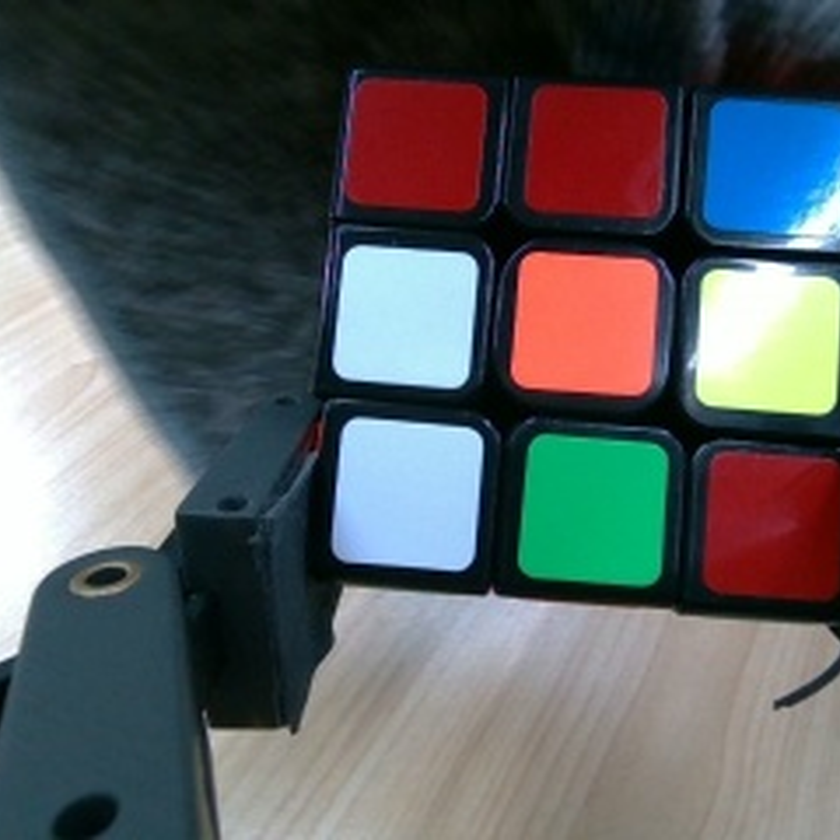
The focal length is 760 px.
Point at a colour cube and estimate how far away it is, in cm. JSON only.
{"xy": [586, 365], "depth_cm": 8.7}
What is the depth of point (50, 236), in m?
0.120
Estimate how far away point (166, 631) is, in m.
0.063
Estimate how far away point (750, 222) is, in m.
0.086
